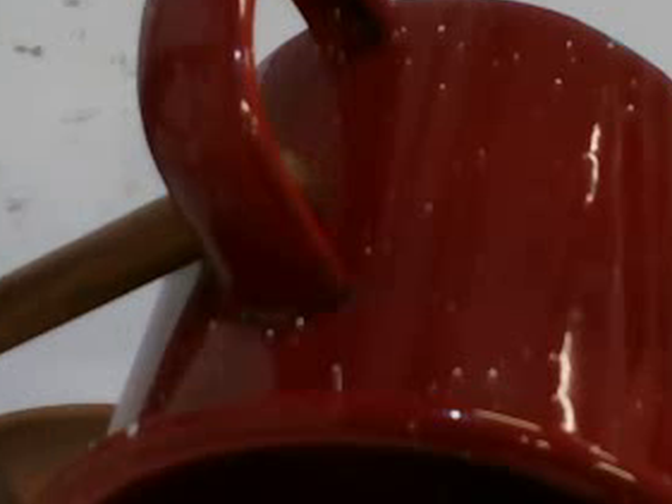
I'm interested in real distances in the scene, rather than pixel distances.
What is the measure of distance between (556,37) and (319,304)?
57mm

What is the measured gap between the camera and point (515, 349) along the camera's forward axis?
14.0 centimetres

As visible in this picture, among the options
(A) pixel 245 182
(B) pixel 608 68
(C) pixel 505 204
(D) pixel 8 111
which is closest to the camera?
(A) pixel 245 182

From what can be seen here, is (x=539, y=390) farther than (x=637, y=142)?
No

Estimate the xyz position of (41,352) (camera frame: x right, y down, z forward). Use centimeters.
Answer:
(-7.4, 2.6, 37.7)

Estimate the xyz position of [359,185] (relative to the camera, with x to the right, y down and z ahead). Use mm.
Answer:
(3, -7, 159)

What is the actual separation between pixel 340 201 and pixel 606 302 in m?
0.031

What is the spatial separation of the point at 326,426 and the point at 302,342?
1.1cm

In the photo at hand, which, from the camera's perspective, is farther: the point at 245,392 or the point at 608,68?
the point at 608,68

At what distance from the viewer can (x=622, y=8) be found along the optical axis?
445 mm

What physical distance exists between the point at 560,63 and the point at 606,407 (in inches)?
2.13

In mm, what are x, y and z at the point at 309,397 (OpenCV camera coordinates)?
(-2, 14, 134)

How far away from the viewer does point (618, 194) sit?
0.164m

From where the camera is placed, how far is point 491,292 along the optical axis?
14.5cm

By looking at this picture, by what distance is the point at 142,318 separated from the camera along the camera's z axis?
1.255 ft

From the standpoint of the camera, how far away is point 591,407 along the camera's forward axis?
0.138 m

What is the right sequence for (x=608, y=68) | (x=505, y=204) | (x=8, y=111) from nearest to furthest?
1. (x=505, y=204)
2. (x=608, y=68)
3. (x=8, y=111)

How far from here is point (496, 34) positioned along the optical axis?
7.03 inches

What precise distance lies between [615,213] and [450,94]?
0.079ft

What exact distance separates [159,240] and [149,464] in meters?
0.035

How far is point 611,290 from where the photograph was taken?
152 mm

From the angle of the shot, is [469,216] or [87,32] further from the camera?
[87,32]

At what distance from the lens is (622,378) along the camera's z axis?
5.66 inches
